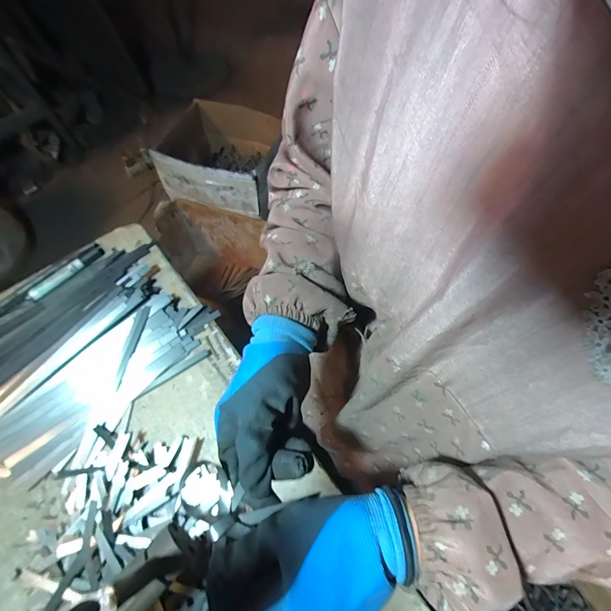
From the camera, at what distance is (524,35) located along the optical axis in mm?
143

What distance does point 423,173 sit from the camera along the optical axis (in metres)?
0.201

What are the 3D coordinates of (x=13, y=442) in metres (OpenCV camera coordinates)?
(-0.385, 0.180, 0.427)

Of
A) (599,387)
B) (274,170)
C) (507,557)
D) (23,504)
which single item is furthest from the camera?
(23,504)

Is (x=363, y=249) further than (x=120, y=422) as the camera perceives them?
No

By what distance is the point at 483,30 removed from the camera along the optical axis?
0.155 m

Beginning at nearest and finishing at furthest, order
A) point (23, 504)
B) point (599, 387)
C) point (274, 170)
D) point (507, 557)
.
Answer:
1. point (599, 387)
2. point (507, 557)
3. point (274, 170)
4. point (23, 504)

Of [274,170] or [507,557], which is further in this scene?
[274,170]

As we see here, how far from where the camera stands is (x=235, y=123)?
107.2 centimetres

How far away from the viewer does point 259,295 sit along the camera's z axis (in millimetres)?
305

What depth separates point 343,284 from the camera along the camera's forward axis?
0.338m

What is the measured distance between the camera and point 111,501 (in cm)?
38.5

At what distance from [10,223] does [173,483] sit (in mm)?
1182

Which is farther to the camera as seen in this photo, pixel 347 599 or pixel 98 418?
pixel 98 418

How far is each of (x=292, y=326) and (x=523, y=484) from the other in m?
0.205

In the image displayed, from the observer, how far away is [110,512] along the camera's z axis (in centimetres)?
37.7

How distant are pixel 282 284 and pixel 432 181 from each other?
0.153m

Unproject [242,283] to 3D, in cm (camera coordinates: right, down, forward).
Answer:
(-23.2, -7.9, 118.6)

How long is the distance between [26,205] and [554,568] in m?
1.625

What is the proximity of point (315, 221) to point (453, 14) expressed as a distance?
0.193 metres

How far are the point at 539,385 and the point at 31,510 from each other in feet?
1.889

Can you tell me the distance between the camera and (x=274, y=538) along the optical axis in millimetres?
218

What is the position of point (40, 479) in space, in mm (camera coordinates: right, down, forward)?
(-345, 227, 423)
